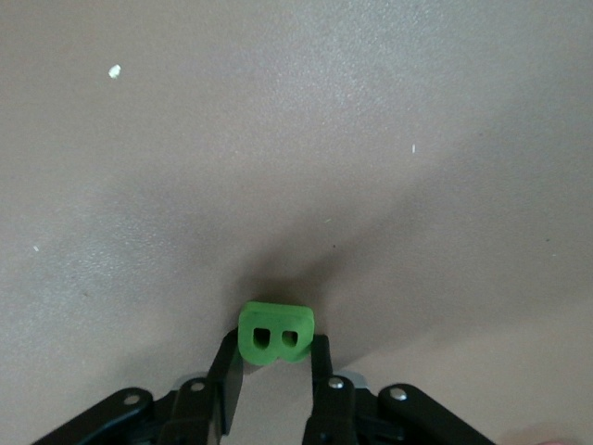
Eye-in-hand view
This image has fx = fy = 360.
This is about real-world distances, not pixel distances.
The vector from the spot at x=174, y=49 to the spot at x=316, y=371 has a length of 5.0 in.
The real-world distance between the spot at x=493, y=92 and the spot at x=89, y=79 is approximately 5.9 in.
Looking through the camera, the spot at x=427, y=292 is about 5.9 in away.
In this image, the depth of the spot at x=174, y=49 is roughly 5.1 in.
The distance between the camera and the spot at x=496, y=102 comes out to 5.2 in.
